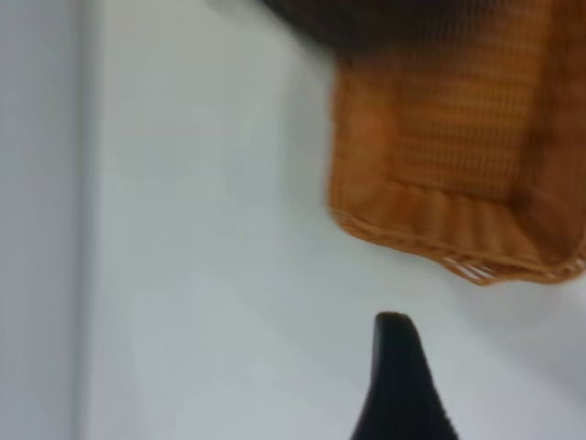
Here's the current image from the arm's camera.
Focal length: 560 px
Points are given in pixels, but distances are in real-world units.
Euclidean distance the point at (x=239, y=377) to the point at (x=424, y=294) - 8.1in
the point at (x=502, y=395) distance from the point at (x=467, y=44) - 12.2in
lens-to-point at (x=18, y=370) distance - 24.0in
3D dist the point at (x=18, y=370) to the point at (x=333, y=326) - 13.7in
